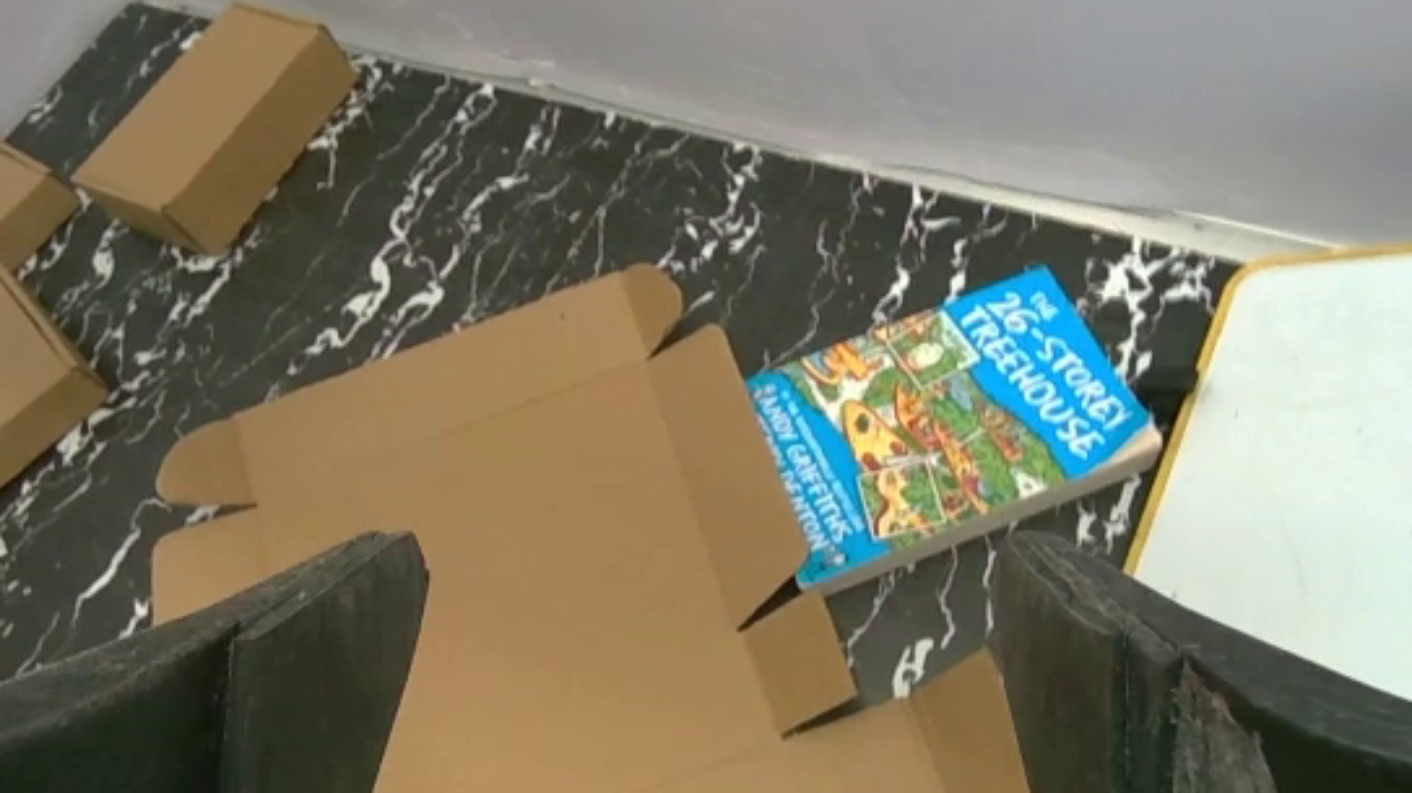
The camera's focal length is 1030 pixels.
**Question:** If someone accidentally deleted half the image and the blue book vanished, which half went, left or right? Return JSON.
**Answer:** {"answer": "right"}

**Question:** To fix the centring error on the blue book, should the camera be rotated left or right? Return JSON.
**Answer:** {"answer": "right"}

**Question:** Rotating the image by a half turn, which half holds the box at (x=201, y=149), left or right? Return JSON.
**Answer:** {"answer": "right"}

